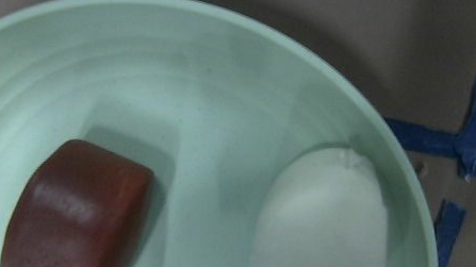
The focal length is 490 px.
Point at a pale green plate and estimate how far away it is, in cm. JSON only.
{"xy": [198, 66], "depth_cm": 16.8}
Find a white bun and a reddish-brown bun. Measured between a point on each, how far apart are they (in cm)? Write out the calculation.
White bun: at (321, 251), depth ≈ 15.4 cm
Reddish-brown bun: at (75, 229), depth ≈ 15.3 cm
Difference in the image plane ≈ 7.7 cm
Depth difference = 15.4 - 15.3 = 0.1 cm
Total distance = √(difference in the image plane² + depth difference²) = √(7.7² + 0.1²) = 7.7 cm
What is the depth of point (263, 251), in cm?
15.9
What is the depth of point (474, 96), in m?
0.17
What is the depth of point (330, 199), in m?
0.15
